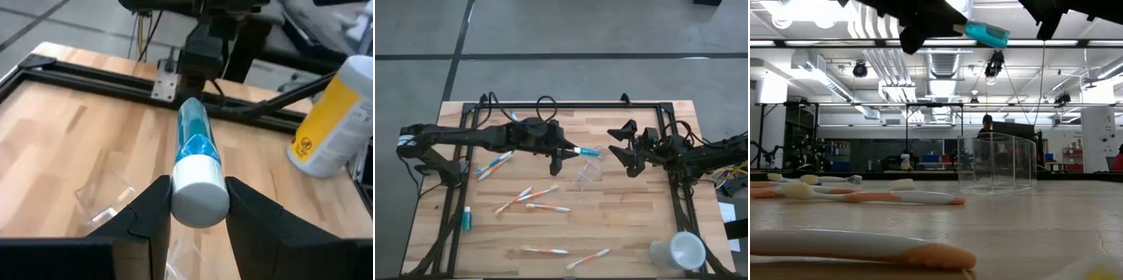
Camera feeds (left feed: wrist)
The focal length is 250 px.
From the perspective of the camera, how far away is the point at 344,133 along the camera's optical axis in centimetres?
43.7

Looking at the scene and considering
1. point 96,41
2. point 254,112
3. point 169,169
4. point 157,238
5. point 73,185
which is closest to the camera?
point 157,238

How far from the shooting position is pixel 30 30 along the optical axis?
2.303 m

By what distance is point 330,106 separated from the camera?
44.1 cm

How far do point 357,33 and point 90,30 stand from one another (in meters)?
2.468

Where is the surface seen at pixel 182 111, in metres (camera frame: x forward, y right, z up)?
(0.162, -0.003, 0.018)

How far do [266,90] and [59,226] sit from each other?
23.64 inches

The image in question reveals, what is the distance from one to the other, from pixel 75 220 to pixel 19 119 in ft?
0.780

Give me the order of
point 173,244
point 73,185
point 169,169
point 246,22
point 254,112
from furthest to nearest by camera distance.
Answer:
point 246,22
point 254,112
point 169,169
point 73,185
point 173,244

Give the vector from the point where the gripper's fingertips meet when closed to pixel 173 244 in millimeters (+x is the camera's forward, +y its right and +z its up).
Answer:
(243, -23, -127)

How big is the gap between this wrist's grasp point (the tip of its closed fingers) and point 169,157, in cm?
35.9

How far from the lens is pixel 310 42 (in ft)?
2.568

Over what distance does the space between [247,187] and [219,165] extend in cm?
1.6

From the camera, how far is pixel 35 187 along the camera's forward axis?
0.363 metres

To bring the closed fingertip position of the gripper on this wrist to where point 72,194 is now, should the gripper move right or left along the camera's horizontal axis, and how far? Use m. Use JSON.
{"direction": "left", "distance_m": 0.177}

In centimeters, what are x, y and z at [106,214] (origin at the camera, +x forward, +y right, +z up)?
(36.1, -11.7, -10.9)

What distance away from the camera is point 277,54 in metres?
0.806

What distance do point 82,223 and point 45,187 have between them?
8.6 centimetres

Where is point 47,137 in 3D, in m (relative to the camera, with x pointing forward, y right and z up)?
(0.434, -0.247, 0.005)

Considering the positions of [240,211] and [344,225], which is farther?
[344,225]

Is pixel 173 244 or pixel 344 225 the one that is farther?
pixel 344 225

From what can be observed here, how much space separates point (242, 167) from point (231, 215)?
409 millimetres

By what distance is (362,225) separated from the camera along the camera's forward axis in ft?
1.489

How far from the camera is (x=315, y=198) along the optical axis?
47.5cm

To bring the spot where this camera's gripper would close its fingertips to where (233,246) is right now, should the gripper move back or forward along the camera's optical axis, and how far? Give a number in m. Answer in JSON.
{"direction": "back", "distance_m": 0.018}

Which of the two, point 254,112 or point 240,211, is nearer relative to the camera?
point 240,211

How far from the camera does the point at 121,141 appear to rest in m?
0.468
